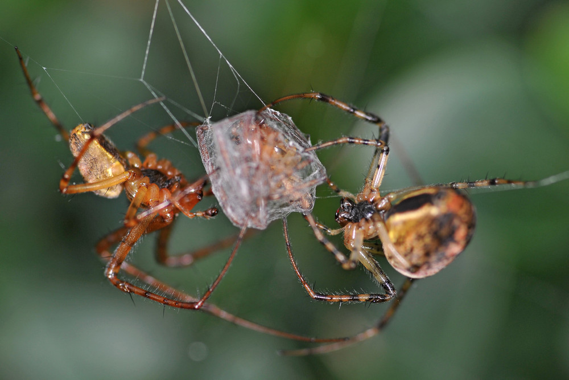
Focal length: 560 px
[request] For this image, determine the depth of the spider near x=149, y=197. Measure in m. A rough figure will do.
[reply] 0.02 meters
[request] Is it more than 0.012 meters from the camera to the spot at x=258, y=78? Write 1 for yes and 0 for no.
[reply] 1
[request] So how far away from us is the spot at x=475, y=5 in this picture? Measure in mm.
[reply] 27 millimeters
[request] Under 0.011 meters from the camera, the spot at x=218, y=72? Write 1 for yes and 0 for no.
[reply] 0
